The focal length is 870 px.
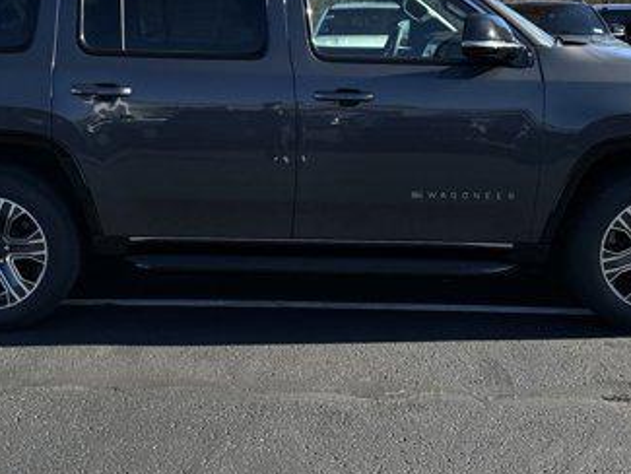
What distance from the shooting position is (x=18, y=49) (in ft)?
14.1

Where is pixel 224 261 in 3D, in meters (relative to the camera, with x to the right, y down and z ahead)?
(-0.48, 0.12, 4.54)

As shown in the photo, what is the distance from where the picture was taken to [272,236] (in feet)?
14.8

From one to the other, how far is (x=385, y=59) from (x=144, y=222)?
58.9 inches

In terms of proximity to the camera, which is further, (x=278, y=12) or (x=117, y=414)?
(x=278, y=12)

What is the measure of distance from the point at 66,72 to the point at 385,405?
2234 millimetres

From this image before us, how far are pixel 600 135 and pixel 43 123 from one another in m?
2.79

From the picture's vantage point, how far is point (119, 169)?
14.3ft

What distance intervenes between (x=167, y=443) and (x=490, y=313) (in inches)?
87.9

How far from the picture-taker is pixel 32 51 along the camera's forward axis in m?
4.30

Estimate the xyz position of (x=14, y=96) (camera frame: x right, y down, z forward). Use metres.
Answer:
(-1.51, -0.71, 4.26)

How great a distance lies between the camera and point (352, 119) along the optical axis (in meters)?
4.30

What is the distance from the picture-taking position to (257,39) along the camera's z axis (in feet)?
14.3

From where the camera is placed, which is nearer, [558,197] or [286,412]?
[286,412]

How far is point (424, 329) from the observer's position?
4751 mm

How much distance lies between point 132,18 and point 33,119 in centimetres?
72

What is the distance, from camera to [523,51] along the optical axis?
436cm

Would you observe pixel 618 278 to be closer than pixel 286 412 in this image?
No

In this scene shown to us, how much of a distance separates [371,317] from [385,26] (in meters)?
1.60

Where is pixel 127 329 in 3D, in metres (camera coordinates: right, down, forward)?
(-1.01, 0.49, 4.69)

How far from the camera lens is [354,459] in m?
3.38
